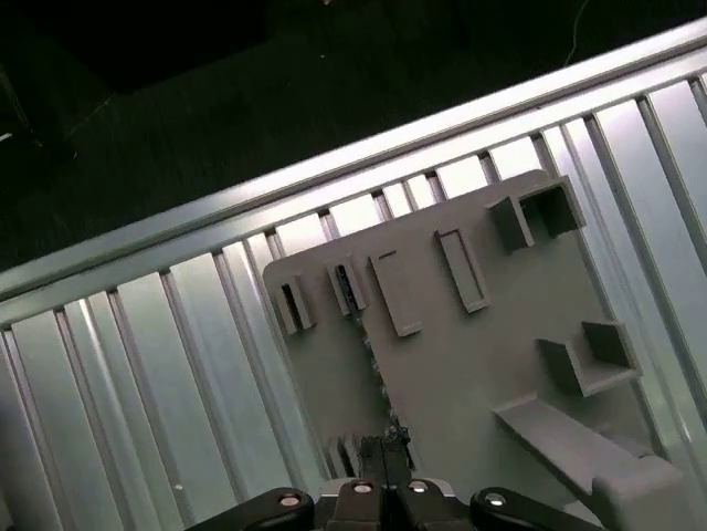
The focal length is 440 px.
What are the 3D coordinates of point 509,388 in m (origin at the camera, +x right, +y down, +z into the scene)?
(0.106, 0.078, 0.292)

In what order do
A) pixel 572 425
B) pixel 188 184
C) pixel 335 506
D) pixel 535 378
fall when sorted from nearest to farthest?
pixel 335 506 < pixel 572 425 < pixel 535 378 < pixel 188 184

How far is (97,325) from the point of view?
0.304 metres

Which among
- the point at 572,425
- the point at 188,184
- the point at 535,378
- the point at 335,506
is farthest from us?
the point at 188,184

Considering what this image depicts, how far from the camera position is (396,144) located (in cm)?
30.6

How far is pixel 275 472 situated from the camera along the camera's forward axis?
0.978 ft

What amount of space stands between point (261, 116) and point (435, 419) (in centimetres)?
102.5

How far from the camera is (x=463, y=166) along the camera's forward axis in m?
0.307

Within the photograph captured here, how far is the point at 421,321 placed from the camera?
295mm

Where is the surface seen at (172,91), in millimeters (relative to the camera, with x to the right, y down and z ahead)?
(-472, -475, 1146)

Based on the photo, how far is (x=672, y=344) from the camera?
0.983ft

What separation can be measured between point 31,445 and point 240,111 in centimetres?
99.9

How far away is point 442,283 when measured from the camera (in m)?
0.296

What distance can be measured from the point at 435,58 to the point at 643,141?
3.153 feet

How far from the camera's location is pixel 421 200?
30.6cm

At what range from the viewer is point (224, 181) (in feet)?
3.682

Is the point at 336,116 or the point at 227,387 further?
the point at 336,116

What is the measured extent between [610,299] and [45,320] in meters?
0.394

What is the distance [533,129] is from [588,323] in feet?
0.454

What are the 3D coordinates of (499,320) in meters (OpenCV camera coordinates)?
(0.100, 0.033, 0.294)

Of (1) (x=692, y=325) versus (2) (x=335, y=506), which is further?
(1) (x=692, y=325)

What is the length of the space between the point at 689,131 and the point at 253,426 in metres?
0.369
